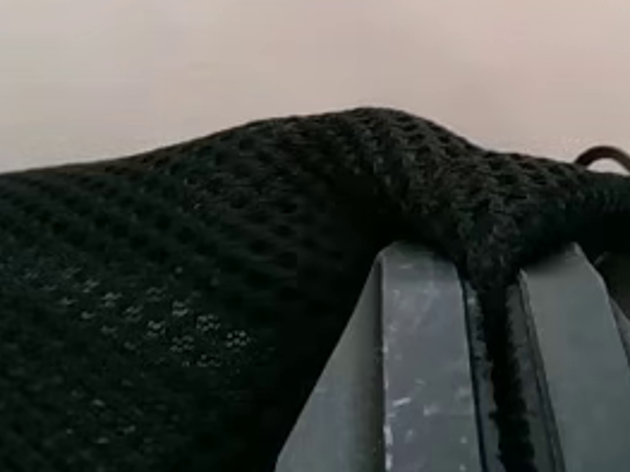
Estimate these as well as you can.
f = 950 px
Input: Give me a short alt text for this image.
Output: Gripper pinching black mesh fabric
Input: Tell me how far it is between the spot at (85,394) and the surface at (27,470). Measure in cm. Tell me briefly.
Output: About 0.8cm, straight-line.
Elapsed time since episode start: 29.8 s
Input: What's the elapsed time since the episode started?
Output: 29.8 s
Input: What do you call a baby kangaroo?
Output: A joey
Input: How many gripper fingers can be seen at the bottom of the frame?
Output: Two gripper fingers are visible.
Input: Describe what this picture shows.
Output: A close-up of black mesh fabric pinched between two grey gripper fingers, with a plain pale pinkish background behind it.
